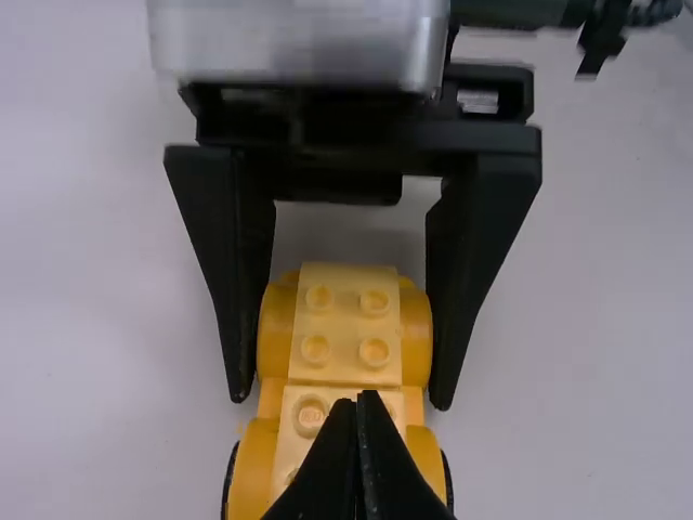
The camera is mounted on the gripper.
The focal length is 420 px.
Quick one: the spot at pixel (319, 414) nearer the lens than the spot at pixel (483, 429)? yes
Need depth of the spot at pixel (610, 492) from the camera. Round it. It's roughly 14 cm from the lens.
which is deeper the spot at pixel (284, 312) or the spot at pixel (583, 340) It's the spot at pixel (583, 340).
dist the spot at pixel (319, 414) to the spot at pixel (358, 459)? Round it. I'd say 5 cm.
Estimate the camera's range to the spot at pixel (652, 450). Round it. Approximately 15 cm.
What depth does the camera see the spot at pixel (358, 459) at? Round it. Approximately 7 cm.
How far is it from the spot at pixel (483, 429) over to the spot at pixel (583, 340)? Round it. The distance is about 6 cm.
